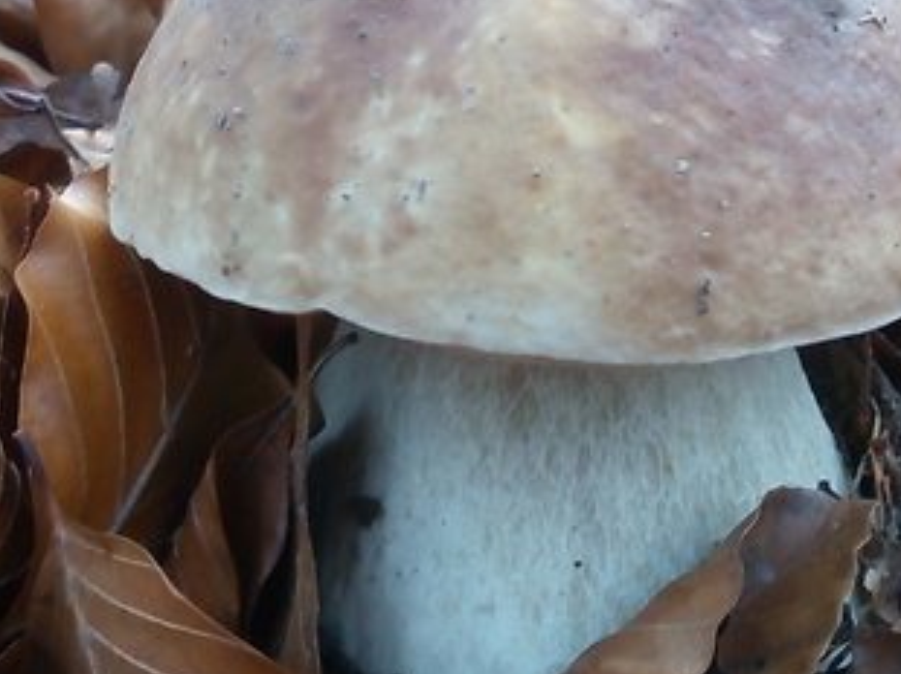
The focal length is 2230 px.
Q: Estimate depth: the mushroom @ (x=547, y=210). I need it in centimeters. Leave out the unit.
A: 25.9
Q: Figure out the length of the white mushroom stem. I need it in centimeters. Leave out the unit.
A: 7.2
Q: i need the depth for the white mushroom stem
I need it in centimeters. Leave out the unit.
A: 30.7
